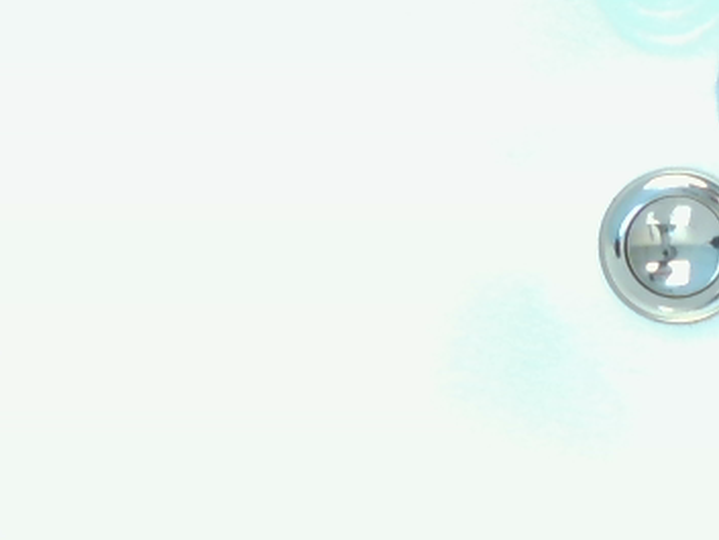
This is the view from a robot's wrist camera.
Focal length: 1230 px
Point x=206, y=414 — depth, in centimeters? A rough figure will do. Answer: 53
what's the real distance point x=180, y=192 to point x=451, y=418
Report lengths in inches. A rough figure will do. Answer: 6
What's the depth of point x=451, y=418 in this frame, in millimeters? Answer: 511
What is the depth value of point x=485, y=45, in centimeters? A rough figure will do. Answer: 53
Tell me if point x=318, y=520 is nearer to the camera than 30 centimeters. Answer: Nope
